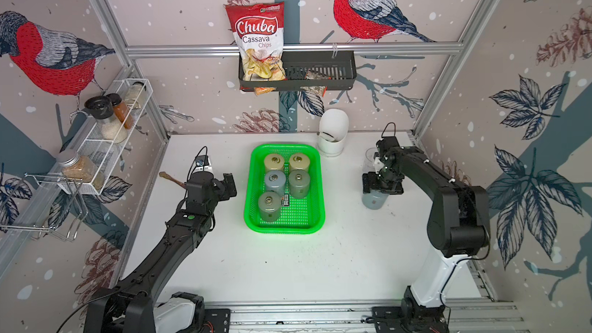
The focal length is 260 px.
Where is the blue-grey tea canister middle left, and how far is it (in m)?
(274, 180), 0.950 m
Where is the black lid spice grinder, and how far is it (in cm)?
(110, 128), 74.7 cm
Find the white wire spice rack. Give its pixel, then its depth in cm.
(114, 115), 73.8 cm
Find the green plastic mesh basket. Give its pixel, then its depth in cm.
(258, 155), 103.6 cm
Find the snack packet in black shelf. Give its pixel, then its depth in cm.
(320, 90), 91.1 cm
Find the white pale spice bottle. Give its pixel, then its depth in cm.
(134, 95), 86.1 cm
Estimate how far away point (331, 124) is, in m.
1.09
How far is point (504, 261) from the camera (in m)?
0.81
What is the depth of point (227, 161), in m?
1.15
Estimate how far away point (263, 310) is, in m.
0.77
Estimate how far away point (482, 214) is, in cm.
51.4
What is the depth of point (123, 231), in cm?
95.6
